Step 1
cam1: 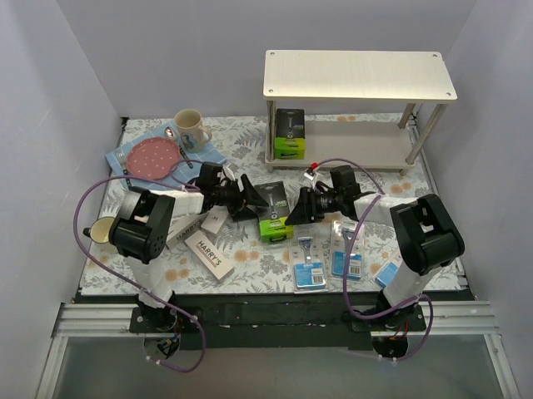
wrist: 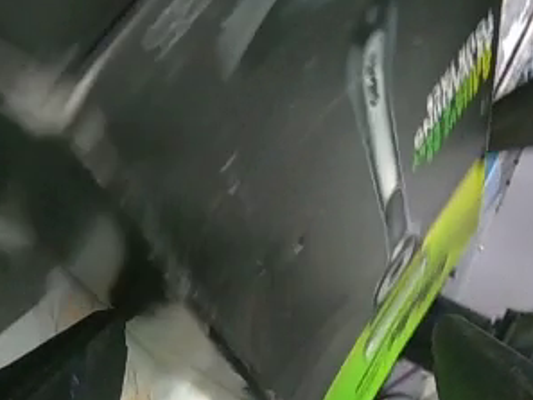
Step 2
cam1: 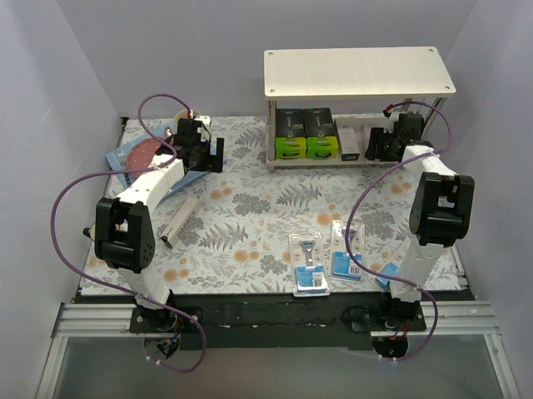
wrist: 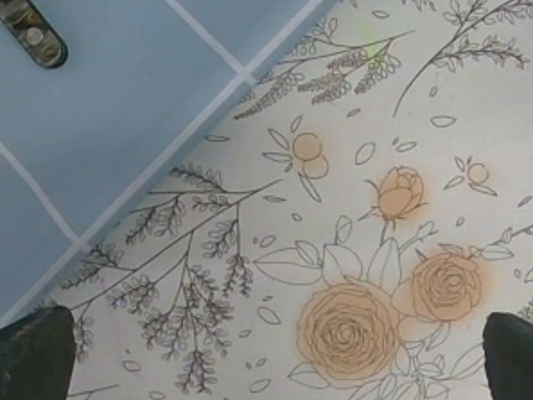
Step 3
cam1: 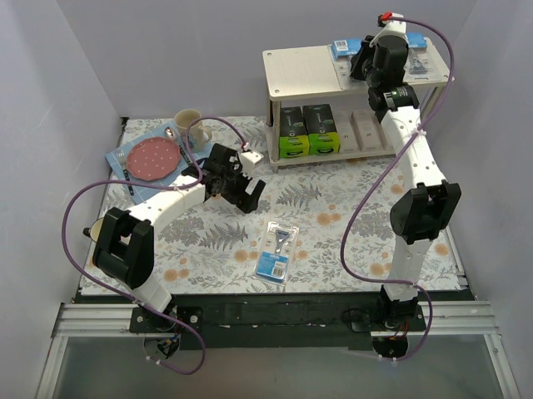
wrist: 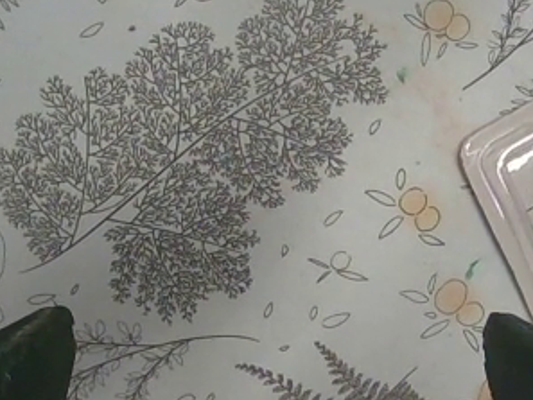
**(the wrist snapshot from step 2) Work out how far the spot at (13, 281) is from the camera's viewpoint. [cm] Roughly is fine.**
Maybe 25cm.

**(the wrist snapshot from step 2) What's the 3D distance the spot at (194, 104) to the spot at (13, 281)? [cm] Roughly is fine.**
Best guess: 9cm.

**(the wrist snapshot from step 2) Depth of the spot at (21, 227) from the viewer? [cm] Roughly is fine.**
Somewhere near 26cm.

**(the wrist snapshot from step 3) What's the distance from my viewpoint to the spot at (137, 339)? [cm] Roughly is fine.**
Estimated at 24cm.

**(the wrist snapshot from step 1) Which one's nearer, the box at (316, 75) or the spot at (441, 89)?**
The box at (316, 75) is in front.

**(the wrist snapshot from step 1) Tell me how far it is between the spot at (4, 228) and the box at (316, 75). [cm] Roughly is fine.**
Just about 7cm.

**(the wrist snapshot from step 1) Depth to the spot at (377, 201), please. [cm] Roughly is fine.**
Its depth is about 15cm.

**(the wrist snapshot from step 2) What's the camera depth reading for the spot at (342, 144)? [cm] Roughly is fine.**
It's roughly 26cm from the lens.

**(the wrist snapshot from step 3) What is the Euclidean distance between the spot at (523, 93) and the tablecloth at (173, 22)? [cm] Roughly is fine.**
Around 12cm.

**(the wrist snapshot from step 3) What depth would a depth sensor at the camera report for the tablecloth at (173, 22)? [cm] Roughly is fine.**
Close to 22cm.

